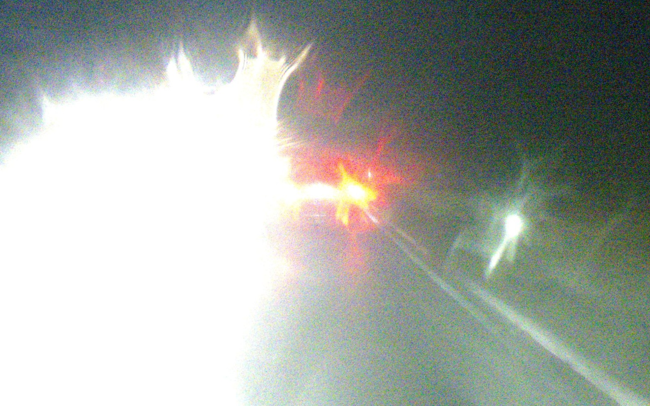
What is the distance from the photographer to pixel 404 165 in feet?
102

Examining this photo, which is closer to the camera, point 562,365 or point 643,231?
point 562,365

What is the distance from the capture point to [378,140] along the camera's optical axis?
3094 centimetres

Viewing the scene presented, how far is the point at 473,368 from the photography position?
10587mm

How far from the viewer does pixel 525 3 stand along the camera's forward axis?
132 feet

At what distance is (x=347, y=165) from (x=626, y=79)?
268 inches

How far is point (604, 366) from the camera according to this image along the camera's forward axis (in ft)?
34.3

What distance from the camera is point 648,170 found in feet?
101

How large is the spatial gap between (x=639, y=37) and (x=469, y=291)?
2020 cm

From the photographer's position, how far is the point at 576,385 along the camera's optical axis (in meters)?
10.0

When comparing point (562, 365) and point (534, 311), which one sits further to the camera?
point (534, 311)

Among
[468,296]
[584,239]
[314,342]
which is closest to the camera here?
[314,342]

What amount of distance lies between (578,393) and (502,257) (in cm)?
953

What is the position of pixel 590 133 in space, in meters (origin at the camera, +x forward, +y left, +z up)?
(35.67, -6.58, 1.72)

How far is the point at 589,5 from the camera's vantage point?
35.8 m

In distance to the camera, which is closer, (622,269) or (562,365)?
(562,365)

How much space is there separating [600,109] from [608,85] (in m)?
0.68

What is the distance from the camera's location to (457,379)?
10042mm

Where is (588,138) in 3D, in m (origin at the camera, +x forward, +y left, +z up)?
(36.08, -6.61, 1.61)

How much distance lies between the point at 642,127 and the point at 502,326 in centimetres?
1971

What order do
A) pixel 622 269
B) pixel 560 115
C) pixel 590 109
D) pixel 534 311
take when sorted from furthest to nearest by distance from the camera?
pixel 560 115
pixel 590 109
pixel 622 269
pixel 534 311

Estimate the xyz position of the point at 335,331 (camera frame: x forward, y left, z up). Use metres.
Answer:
(12.69, -0.09, -1.13)

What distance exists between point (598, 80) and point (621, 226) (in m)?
10.9
